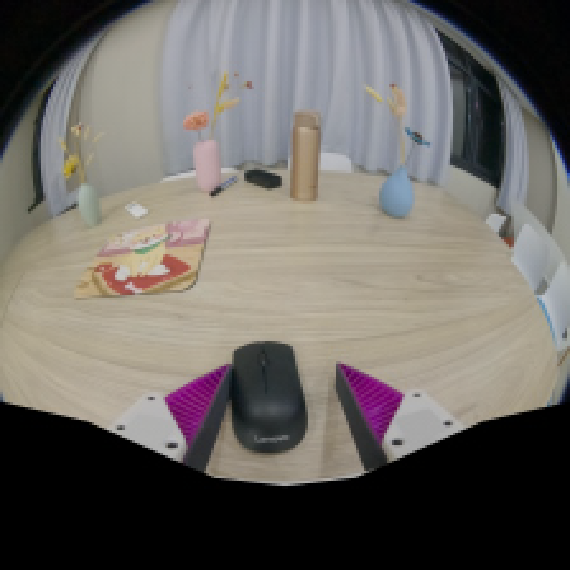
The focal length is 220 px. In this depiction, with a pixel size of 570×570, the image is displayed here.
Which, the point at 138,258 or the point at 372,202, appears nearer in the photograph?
the point at 138,258

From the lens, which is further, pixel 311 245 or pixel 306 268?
pixel 311 245

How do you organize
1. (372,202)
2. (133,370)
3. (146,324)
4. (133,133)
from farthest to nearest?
(133,133), (372,202), (146,324), (133,370)

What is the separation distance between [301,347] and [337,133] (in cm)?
114.4

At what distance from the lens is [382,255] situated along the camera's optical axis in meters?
0.35

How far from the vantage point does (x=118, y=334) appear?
8.41 inches

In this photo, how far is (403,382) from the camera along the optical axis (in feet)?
0.61

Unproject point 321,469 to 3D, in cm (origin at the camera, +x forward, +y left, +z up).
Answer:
(13.0, -3.0, -15.0)

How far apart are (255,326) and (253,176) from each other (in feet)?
1.61

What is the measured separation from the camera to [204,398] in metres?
0.11

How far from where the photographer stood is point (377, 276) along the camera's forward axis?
30.9 centimetres

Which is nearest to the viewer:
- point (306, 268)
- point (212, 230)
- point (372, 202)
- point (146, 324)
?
point (146, 324)

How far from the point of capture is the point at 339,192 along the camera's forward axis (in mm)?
568

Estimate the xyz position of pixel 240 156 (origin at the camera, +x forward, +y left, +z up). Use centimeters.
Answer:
(100.1, 23.2, 66.1)

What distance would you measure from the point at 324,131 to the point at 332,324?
3.579 feet

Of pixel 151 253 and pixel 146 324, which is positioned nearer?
pixel 146 324

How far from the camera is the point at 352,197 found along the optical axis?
546 millimetres

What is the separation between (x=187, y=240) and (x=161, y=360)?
0.23 meters

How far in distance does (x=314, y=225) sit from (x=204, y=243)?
20.4cm

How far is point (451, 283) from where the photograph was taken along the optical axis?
30.3cm

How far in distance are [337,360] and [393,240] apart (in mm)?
287

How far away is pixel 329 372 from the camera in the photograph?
0.657ft

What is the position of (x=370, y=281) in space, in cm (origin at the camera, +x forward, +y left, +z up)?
(30.0, -12.0, 0.4)
